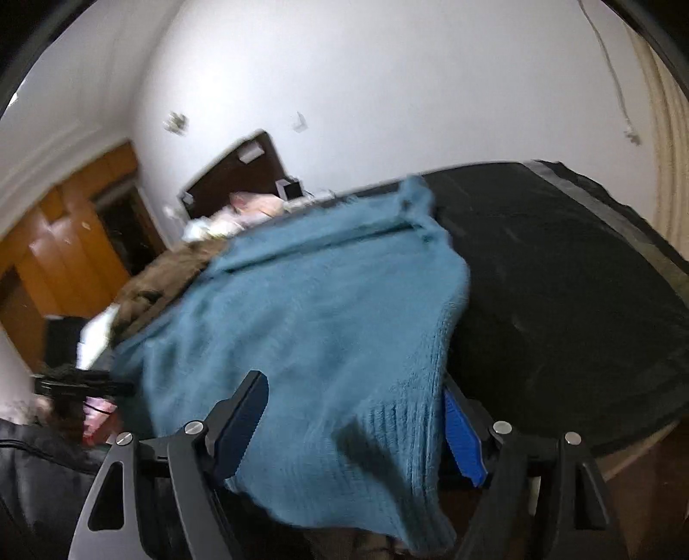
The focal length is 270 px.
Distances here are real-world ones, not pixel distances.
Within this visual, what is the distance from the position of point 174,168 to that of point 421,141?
2534mm

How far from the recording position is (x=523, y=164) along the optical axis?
48.3 cm

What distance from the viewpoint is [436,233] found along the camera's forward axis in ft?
0.903

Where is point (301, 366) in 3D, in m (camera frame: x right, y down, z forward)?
(-0.038, 0.048, 0.199)

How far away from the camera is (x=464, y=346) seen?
0.177 m

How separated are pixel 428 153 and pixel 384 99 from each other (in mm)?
314

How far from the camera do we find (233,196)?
1722 mm

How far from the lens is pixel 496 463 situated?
56 millimetres

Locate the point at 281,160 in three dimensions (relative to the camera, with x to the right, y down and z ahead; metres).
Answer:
(-0.412, -0.863, 1.389)

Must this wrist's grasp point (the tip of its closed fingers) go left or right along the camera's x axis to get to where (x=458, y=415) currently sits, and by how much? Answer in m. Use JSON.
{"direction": "right", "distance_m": 0.038}

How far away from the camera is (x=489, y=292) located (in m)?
0.209

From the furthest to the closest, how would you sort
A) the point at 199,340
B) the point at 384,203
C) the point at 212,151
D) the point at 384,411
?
the point at 212,151, the point at 384,203, the point at 199,340, the point at 384,411

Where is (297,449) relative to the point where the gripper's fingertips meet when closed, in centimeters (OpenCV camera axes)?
(-3.1, 4.7, 0.5)

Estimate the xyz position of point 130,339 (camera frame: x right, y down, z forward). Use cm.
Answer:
(-42.8, 7.0, 38.3)

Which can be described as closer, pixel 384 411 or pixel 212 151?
pixel 384 411

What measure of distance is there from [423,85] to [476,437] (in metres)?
1.180

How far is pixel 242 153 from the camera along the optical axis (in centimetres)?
145.8

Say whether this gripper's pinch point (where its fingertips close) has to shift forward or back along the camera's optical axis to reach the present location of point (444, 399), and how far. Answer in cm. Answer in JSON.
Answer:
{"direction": "back", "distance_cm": 3.0}

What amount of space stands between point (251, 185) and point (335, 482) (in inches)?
73.81

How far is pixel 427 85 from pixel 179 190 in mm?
2670

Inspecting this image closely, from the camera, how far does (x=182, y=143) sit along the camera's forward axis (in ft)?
5.719

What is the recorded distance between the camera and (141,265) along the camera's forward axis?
11.116 ft

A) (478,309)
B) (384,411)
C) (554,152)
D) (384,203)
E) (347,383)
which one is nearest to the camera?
(384,411)

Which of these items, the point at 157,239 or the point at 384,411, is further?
the point at 157,239

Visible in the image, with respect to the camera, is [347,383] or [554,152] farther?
[554,152]

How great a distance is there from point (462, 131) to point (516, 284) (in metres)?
0.961

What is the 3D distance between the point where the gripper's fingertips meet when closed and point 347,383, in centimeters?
4.2
